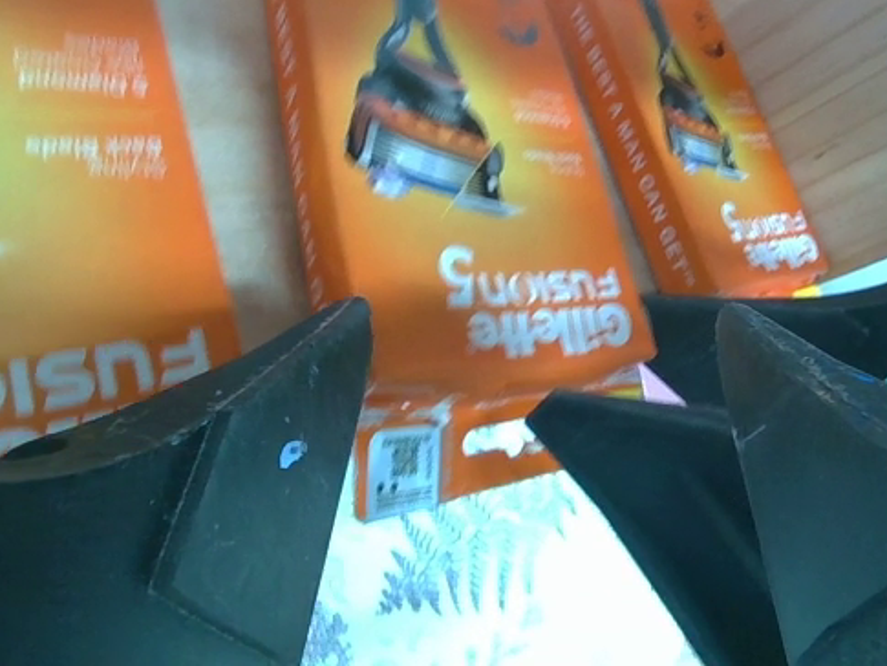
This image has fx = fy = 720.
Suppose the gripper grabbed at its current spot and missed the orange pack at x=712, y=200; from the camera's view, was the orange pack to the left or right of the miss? right
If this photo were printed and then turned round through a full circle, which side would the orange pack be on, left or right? right
